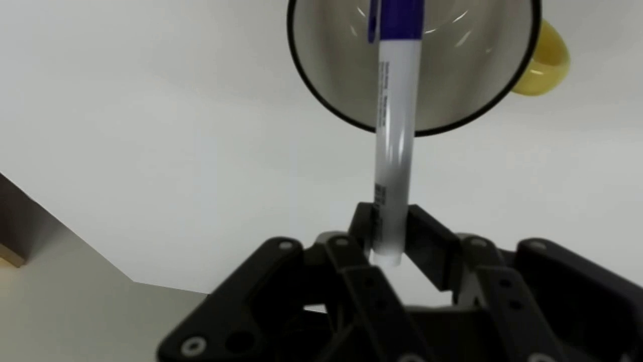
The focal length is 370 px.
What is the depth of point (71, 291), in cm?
101.4
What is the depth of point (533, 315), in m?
0.08
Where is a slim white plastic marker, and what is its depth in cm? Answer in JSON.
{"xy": [403, 28], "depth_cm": 13.2}
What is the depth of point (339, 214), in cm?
40.4
